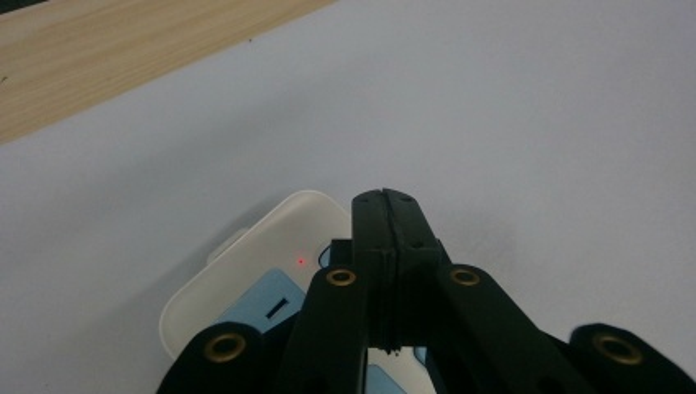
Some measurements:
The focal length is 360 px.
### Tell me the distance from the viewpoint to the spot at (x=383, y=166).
About 17.6 centimeters from the camera.

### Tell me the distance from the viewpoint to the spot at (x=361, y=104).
About 18.9 centimeters from the camera.

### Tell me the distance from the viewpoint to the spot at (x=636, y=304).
About 16.9 centimeters from the camera.

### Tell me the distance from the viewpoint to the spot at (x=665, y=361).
About 5.4 centimeters from the camera.

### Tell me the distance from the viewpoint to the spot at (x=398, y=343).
About 8.2 centimeters from the camera.

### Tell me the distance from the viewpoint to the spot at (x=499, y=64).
About 22.3 centimeters from the camera.

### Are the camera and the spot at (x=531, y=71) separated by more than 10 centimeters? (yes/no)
yes

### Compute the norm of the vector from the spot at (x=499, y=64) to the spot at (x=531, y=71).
About 2.2 centimeters, straight-line.

